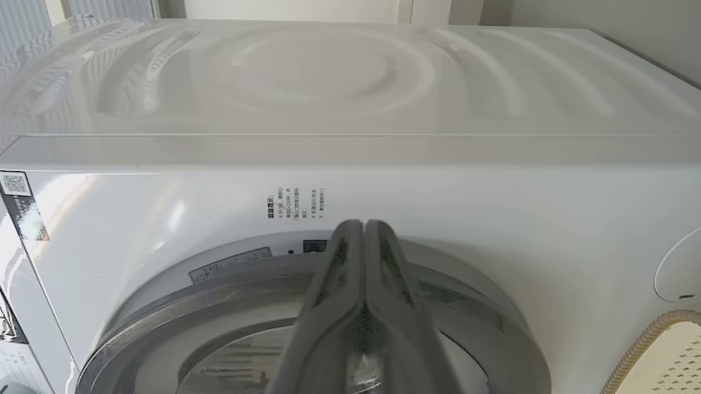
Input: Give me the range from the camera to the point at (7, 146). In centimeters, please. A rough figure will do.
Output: It's roughly 34cm from the lens.
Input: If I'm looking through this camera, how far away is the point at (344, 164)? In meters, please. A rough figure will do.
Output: It's 0.34m away.
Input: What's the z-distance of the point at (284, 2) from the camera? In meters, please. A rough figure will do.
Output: About 1.05m.
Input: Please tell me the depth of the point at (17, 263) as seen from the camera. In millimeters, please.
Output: Depth: 377mm.
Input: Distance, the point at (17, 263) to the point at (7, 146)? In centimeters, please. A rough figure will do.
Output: Roughly 10cm.
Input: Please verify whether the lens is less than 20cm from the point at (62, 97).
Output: no
